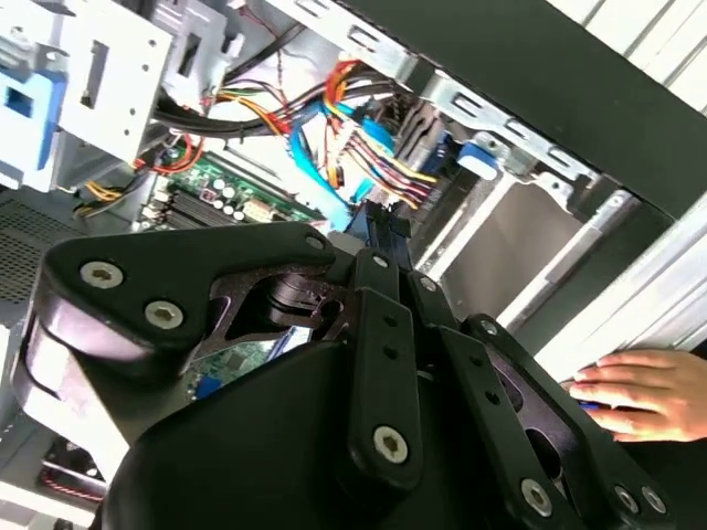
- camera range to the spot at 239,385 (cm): 7.1
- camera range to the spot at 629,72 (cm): 15.9
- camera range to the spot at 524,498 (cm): 6.5
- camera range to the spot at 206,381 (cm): 46.0
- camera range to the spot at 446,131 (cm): 20.0
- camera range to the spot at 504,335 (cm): 12.1
